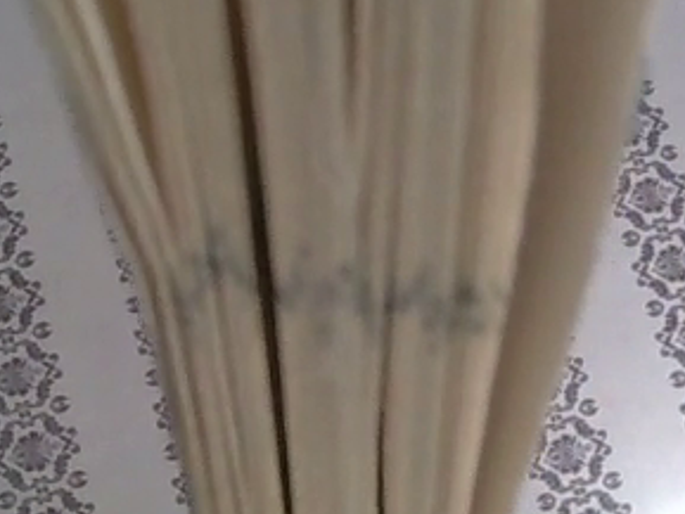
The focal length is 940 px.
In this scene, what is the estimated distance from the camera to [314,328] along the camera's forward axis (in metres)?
0.053

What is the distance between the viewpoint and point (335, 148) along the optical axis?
50mm

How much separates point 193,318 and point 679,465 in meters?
0.768

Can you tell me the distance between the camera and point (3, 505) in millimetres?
712

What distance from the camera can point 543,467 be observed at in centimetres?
74.6

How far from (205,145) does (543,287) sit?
0.021 metres

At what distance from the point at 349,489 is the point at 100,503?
0.709 meters

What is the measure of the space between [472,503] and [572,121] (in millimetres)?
24

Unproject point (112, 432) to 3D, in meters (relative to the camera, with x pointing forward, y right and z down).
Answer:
(0.726, -0.179, 0.136)

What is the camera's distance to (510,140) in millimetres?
51

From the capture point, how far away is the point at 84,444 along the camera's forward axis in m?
0.723

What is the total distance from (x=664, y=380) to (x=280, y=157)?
764 millimetres

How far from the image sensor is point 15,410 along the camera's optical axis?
72.4cm

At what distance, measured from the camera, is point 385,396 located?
55mm

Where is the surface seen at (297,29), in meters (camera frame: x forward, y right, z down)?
(0.049, -0.002, -0.012)

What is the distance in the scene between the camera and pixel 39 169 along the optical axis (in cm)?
75.6

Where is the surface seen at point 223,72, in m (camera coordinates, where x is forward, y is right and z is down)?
(0.050, -0.006, -0.010)
